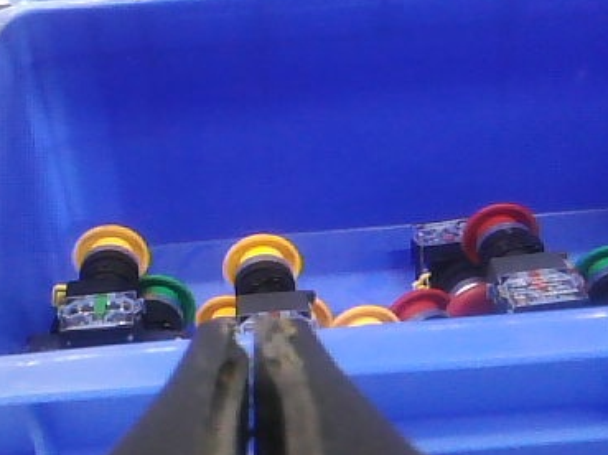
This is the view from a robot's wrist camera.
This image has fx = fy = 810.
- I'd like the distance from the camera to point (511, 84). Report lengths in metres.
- 0.479 metres
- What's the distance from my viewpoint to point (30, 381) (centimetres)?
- 16.6 centimetres
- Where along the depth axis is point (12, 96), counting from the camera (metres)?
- 0.411 metres
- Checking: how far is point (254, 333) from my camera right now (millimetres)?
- 127 millimetres
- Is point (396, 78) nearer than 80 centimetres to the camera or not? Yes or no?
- Yes
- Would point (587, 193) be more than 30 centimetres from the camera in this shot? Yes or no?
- Yes
